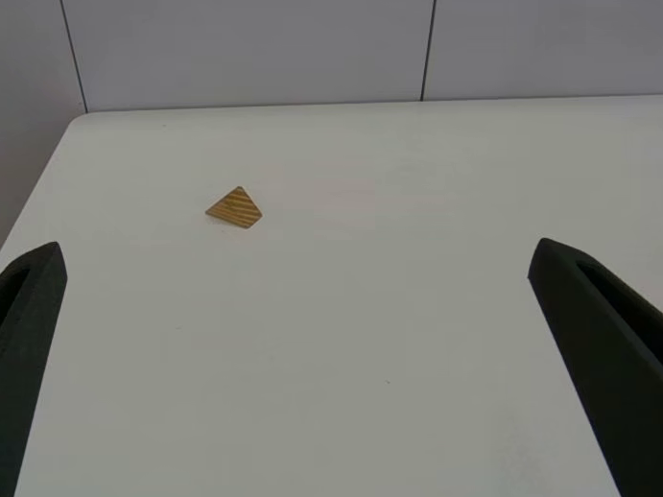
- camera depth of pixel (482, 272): 510 mm
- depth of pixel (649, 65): 756 mm
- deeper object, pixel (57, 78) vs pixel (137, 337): pixel (57, 78)
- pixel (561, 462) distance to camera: 373 mm
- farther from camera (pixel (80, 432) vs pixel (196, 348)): pixel (196, 348)
